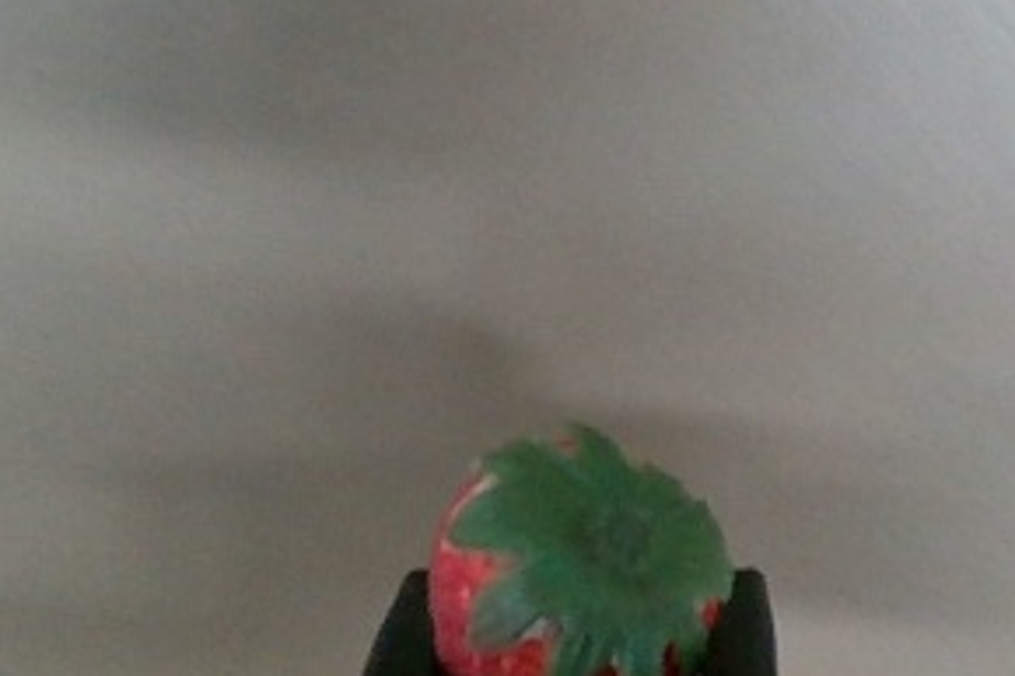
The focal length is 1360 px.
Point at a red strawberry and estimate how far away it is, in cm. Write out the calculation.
Pixel: (582, 576)
Opposite edges: (441, 520), (693, 672)
Apparent size = sqrt((693 - 441)**2 + (672 - 520)**2) = 294 px
True size ~ 3.1 cm
Distance from the camera = focal length * true size / apparent size = 1360 * 3.1 / 294 = 14.3 cm
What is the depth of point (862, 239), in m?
0.211
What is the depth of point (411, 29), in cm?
20.7
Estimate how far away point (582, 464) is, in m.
0.155
